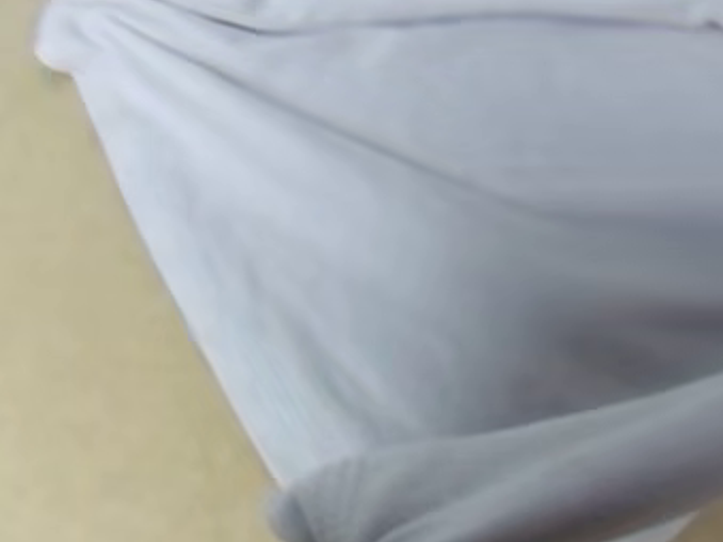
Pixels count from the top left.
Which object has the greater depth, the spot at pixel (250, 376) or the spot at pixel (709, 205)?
The spot at pixel (709, 205)

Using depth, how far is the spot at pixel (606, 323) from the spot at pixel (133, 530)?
Approximately 18.9 cm

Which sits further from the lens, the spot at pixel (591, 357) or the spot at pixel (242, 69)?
The spot at pixel (242, 69)

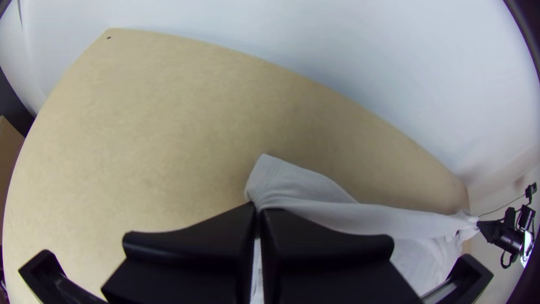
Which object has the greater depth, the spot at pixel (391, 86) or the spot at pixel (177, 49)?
The spot at pixel (391, 86)

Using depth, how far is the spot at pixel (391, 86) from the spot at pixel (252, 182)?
Approximately 27.8 cm

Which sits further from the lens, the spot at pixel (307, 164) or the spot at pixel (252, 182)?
The spot at pixel (307, 164)

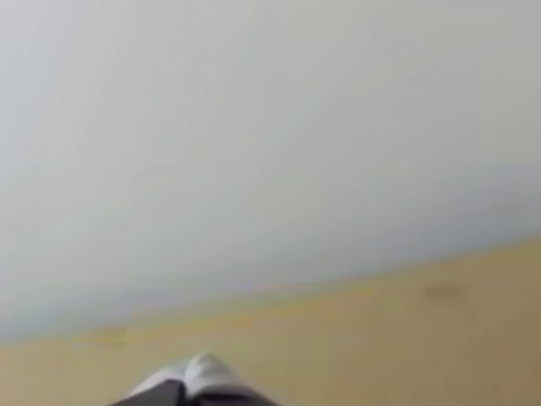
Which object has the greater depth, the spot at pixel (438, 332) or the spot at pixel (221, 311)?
The spot at pixel (221, 311)

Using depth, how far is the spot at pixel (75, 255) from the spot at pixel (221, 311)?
Approximately 15.3 cm

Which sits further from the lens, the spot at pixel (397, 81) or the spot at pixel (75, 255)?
The spot at pixel (75, 255)

